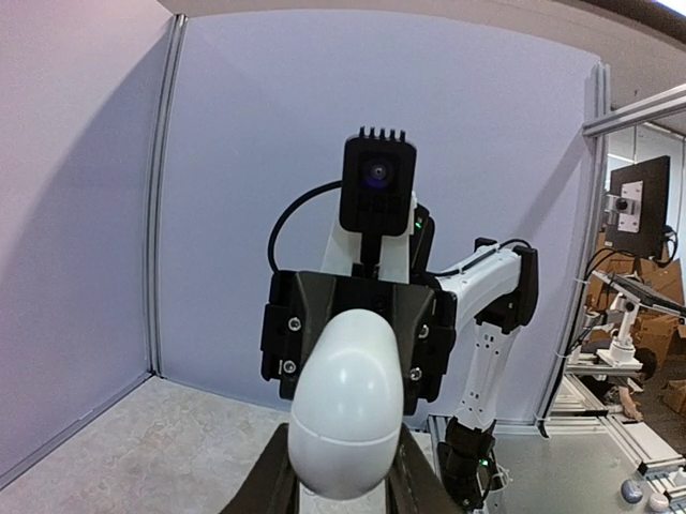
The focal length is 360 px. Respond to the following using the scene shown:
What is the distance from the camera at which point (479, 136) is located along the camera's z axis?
71.1 centimetres

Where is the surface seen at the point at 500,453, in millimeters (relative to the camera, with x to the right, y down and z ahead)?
(349, 440, 662)

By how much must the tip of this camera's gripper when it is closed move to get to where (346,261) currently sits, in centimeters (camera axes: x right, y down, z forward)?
(0.3, -4.8, 10.5)

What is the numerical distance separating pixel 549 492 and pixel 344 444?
0.75 m

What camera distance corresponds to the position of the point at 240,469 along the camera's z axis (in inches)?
22.28

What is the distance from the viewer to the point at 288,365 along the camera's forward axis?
0.17 metres

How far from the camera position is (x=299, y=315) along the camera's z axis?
15.3cm

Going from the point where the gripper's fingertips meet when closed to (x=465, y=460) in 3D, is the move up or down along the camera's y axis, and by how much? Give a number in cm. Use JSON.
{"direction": "down", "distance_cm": 32.6}

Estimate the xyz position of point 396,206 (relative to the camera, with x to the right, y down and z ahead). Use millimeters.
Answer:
(28, -24, 184)

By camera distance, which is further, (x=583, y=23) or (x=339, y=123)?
(x=583, y=23)

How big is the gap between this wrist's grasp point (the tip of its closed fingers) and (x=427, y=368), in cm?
9.4

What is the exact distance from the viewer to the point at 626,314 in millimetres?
1080

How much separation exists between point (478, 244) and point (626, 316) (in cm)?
109.8

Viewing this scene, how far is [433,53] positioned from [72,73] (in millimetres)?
733

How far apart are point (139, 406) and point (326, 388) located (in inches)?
32.54

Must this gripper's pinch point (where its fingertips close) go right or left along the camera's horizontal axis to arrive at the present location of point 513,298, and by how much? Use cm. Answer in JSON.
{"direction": "right", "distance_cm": 24.6}

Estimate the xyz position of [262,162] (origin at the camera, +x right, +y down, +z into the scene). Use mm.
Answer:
(-175, -202, 784)

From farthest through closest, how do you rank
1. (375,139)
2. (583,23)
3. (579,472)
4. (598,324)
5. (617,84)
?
(617,84) > (583,23) > (598,324) > (579,472) > (375,139)

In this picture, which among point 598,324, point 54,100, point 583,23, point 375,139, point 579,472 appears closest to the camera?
point 375,139

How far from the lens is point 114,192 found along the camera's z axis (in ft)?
2.25

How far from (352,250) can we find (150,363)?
920 mm

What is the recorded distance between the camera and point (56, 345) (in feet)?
1.77

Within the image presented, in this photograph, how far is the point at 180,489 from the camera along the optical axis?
482 millimetres

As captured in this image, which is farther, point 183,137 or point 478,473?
point 183,137

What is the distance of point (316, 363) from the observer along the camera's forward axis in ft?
0.26

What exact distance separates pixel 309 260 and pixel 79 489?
654 mm

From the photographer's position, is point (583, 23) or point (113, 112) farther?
point (583, 23)
